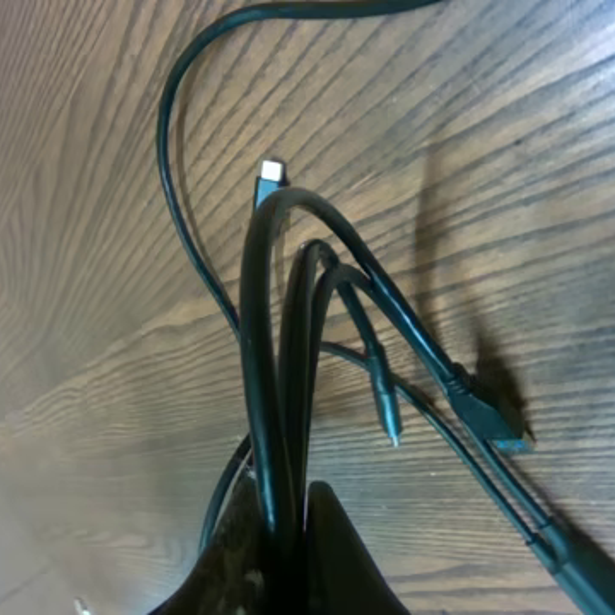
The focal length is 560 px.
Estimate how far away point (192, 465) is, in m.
0.379
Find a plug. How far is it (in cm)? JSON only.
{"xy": [489, 415], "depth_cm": 19.1}
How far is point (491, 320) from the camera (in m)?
0.184
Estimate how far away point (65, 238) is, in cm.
35.8
